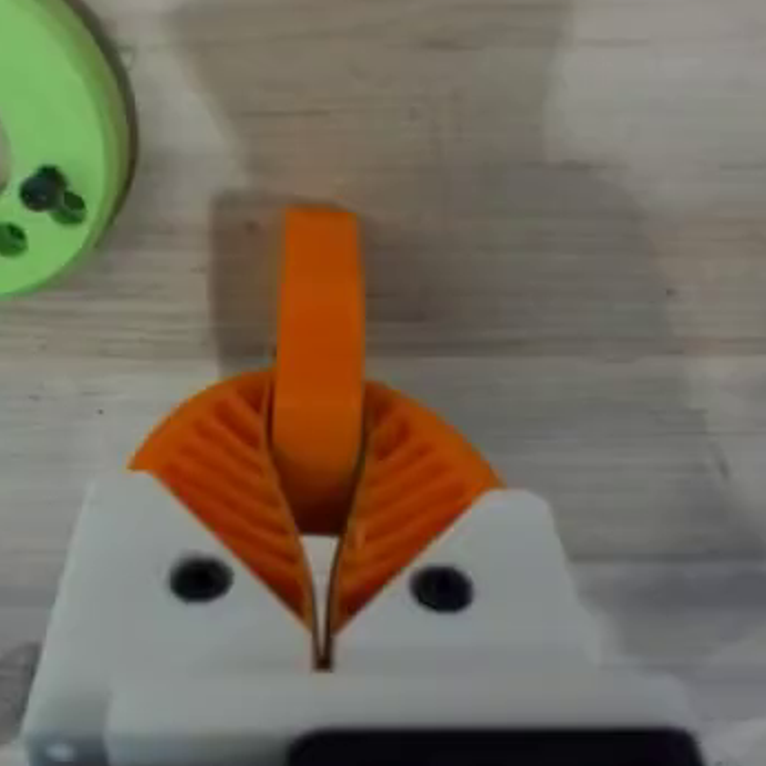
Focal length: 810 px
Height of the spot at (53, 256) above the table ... 2 centimetres
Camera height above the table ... 22 centimetres
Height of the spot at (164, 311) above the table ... 0 centimetres
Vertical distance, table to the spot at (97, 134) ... 2 centimetres
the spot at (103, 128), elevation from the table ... 2 centimetres
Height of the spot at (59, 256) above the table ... 2 centimetres
